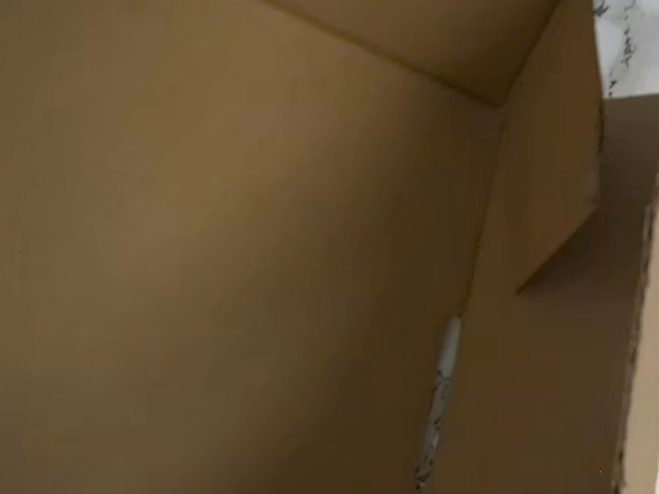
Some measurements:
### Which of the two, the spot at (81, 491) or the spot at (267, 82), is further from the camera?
The spot at (267, 82).

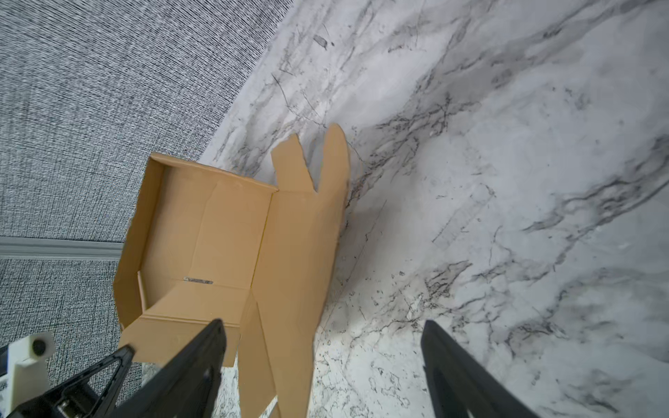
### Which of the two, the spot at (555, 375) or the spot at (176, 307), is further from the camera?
The spot at (176, 307).

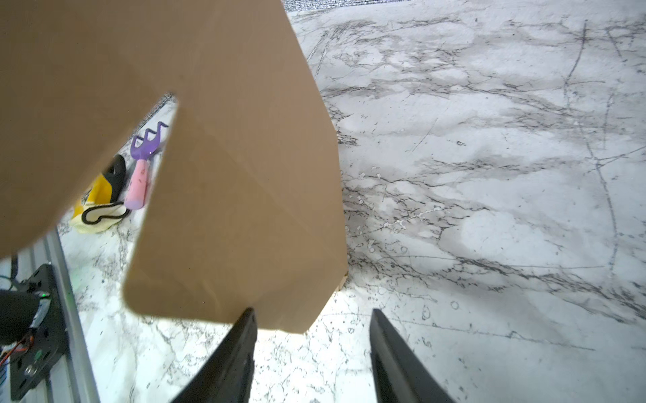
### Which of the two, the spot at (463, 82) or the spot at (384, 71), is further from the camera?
The spot at (384, 71).

